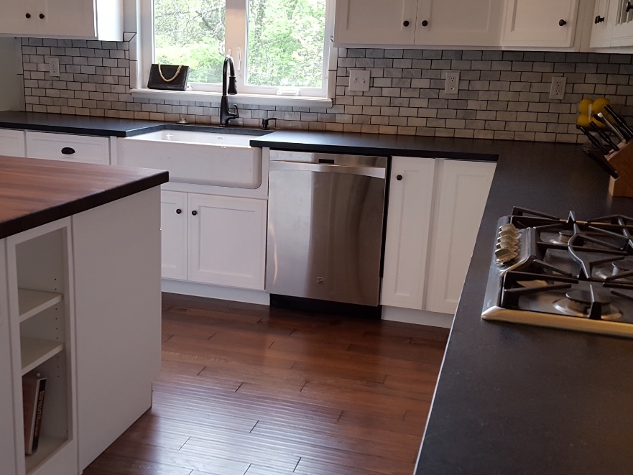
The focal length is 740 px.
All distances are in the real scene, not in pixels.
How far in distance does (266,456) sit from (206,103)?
2448mm

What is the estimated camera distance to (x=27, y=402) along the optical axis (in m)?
2.05

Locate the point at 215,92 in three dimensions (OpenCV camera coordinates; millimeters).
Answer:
(-595, -856, 4317)

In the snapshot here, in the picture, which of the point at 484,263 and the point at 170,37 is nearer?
the point at 484,263

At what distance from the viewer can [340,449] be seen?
2537mm

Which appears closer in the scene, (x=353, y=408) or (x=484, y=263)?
(x=484, y=263)

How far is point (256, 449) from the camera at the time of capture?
98.4 inches

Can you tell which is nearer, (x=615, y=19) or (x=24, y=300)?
(x=24, y=300)

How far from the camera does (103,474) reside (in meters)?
2.28

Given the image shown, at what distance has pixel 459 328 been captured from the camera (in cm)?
128

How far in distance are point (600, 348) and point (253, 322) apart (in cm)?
261

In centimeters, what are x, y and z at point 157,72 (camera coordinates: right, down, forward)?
(-94, -97, 430)

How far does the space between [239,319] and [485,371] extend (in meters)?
2.71

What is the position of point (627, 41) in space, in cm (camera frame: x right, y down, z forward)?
(101, -64, 251)

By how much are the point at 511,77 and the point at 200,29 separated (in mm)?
1776

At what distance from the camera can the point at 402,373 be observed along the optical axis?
10.5 ft

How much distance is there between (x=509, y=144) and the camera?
153 inches

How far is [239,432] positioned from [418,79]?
88.2 inches

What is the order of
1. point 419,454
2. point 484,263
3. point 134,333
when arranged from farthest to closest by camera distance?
point 134,333 → point 484,263 → point 419,454

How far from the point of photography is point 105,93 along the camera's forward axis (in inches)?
176

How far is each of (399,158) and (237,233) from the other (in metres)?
0.92

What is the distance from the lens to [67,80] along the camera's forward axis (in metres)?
4.50

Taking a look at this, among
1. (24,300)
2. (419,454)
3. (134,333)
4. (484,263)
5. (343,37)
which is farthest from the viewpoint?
(343,37)
